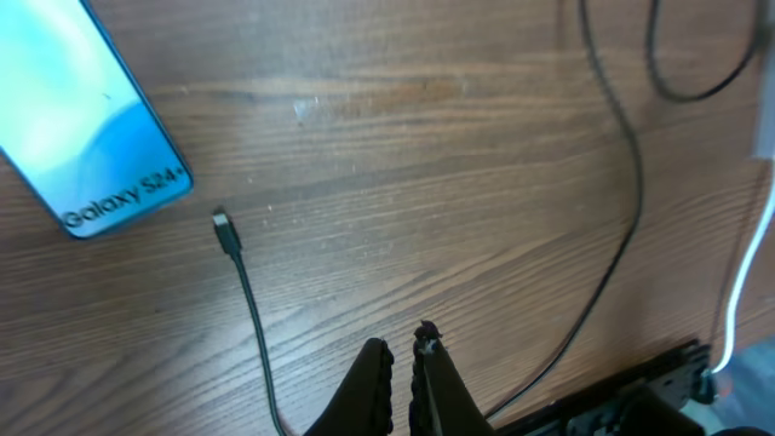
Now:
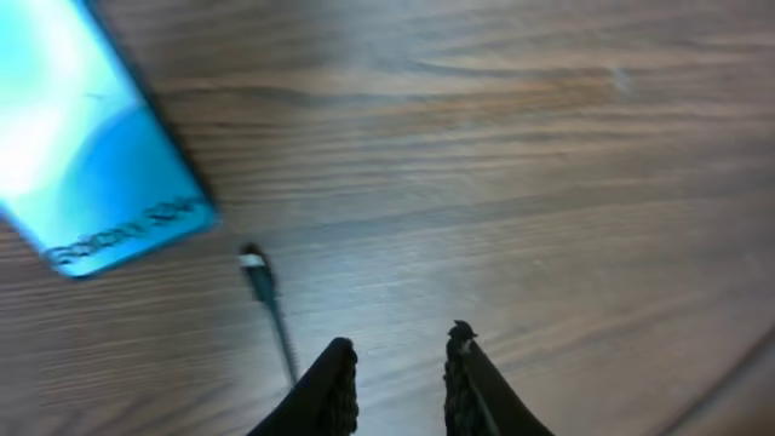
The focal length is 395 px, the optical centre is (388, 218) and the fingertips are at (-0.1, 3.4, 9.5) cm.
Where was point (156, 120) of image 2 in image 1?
[151, 112]
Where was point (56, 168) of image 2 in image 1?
[74, 151]
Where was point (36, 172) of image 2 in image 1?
[58, 154]
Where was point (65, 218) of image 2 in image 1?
[79, 188]
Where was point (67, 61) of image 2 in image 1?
[85, 69]
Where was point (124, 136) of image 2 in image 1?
[126, 125]
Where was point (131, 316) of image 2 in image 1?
[122, 276]
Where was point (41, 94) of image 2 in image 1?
[65, 94]
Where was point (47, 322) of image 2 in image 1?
[50, 286]
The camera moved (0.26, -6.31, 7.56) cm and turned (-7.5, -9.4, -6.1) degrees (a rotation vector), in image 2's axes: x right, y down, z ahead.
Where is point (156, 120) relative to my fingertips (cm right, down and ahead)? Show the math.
In image 1: (151, 112)
Lens distortion: small
Without the rotation = (151, 112) rotated by (7.5, 9.4, 6.1) degrees = (238, 44)
Disparity in x = 238 - 156 = 82 px
Pixels from centre = 238 - 388 = -150 px
Depth = (focal length * move right - pixels from centre * move ahead) / disparity = (395 * 0.26 - (-150) * 7.56) / 82 = (102.7 - (-1134)) / 82 = 1236.7 / 82 = 15.1 cm
Right of the camera = (x - centre x) * depth / focal length = (156 - 388) * 15.1 / 395 = -8.9 cm
Down from the camera = (y - centre y) * depth / focal length = (120 - 218) * 15.1 / 395 = -3.7 cm
From the fingertips = (right, down, depth) - fingertips = (-8.9, -3.7, 15.1) - (-0.1, 3.4, 9.5) = (-8.8, -7.1, 5.6) cm
Between the fingers? no
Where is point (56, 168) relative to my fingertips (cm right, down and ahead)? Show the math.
In image 1: (74, 151)
Lens distortion: small
Without the rotation = (74, 151) rotated by (7.5, 9.4, 6.1) degrees = (170, 79)
Disparity in x = 170 - 56 = 114 px
Pixels from centre = 170 - 388 = -218 px
Depth = (focal length * move right - pixels from centre * move ahead) / disparity = (395 * 0.26 - (-218) * 7.56) / 114 = (102.7 - (-1648.08)) / 114 = 1750.78 / 114 = 15.4 cm
Right of the camera ≈ -13.1 cm
Down from the camera ≈ -2.0 cm
From the fingertips = (right, down, depth) - fingertips = (-13.1, -2.0, 15.4) - (-0.1, 3.4, 9.5) = (-13.0, -5.4, 5.9) cm
Between the fingers? no
